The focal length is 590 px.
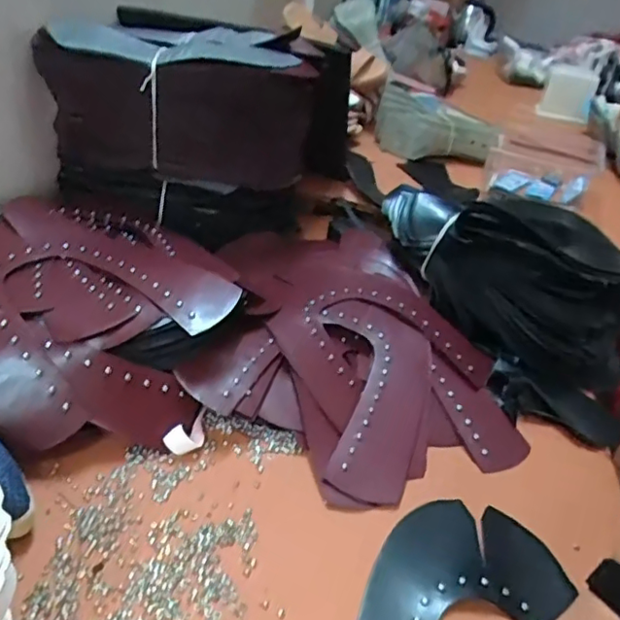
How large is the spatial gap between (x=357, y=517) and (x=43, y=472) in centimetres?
25.7

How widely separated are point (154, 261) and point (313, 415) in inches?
8.37

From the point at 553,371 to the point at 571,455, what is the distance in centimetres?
11.4

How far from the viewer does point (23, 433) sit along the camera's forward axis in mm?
473

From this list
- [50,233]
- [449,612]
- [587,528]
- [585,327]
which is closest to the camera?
[449,612]

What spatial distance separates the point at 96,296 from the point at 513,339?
0.432m

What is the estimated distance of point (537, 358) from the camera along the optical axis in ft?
2.123

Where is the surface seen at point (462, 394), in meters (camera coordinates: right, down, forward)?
(0.154, 0.085, 0.597)

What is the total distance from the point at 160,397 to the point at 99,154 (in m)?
0.331

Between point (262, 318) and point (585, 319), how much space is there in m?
0.359

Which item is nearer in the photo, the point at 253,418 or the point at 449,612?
the point at 449,612

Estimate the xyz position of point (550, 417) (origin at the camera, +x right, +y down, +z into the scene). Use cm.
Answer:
(23.9, 10.7, 58.6)

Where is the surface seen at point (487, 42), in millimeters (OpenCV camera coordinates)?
(673, -1016, 2236)

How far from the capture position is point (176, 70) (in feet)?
2.145

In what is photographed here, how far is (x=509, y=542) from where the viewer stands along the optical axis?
484 millimetres

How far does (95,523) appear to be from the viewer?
450mm

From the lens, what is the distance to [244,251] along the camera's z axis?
664mm

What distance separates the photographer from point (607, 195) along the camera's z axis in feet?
3.333

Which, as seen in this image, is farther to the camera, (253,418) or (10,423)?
(253,418)

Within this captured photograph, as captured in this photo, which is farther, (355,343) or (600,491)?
(355,343)

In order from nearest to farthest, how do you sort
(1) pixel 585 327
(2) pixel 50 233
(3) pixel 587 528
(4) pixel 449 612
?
(4) pixel 449 612 < (3) pixel 587 528 < (2) pixel 50 233 < (1) pixel 585 327

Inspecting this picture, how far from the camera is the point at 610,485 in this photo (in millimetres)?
530

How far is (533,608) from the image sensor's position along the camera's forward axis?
0.434m
